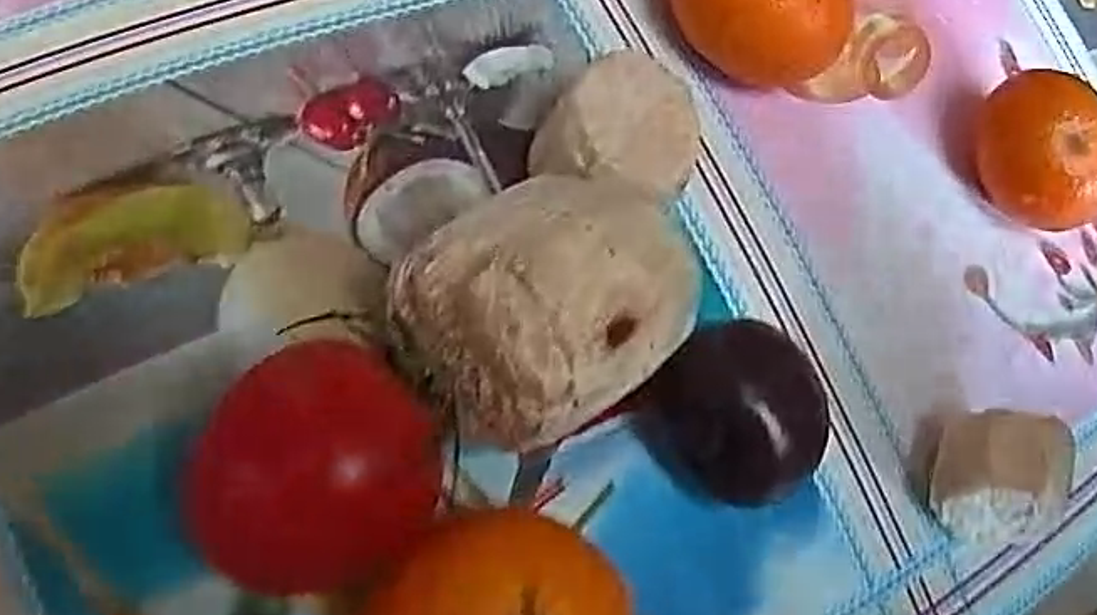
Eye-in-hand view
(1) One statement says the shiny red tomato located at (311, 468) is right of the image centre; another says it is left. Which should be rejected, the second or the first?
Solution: the first
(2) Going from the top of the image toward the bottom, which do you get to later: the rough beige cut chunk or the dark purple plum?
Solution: the dark purple plum
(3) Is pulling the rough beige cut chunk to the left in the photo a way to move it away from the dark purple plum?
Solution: yes
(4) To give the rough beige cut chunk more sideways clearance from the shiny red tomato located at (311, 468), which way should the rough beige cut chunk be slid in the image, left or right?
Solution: right
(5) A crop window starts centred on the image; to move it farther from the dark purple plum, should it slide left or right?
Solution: left
